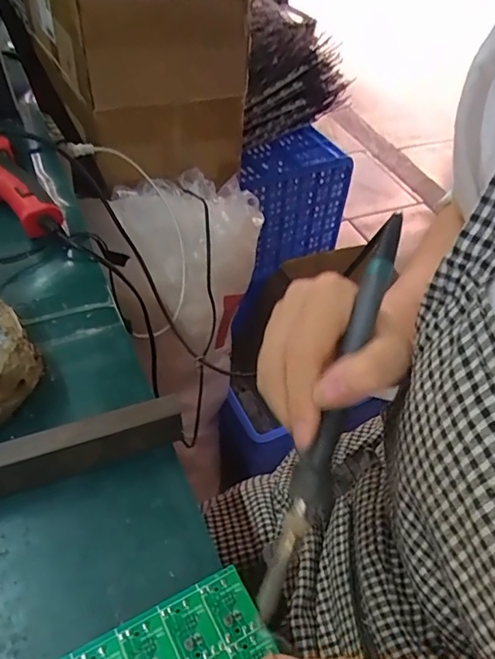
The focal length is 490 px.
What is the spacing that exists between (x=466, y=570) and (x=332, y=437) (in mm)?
77

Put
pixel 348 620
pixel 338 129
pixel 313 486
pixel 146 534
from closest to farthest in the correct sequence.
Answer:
pixel 313 486 < pixel 146 534 < pixel 348 620 < pixel 338 129

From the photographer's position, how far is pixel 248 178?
1128mm

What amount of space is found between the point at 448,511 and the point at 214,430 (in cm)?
74.7

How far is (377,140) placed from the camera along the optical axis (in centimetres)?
216.2

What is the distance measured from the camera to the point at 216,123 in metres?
0.886

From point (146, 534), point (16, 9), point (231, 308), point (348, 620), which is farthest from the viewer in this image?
point (16, 9)

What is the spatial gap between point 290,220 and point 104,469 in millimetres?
1029

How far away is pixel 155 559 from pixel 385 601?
0.136 metres

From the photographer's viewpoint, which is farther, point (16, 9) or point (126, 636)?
point (16, 9)

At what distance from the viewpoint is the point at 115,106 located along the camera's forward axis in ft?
2.642

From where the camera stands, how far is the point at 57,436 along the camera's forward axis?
0.875ft

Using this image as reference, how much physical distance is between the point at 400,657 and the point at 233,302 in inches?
25.71

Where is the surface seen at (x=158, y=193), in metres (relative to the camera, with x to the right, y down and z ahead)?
(-0.130, -0.196, 0.756)

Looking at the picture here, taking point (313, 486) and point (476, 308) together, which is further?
point (313, 486)

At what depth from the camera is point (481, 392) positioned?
173mm

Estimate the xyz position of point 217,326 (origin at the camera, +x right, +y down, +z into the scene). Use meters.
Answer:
(-0.048, -0.002, 0.798)

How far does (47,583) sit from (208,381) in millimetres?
601

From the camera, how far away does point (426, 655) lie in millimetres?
238

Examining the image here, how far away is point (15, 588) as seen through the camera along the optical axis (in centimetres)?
23.9

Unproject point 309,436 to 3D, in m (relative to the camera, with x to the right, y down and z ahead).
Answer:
(0.028, 0.048, 0.214)

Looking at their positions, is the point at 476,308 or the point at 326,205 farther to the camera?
the point at 326,205

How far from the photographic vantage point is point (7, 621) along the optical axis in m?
0.228
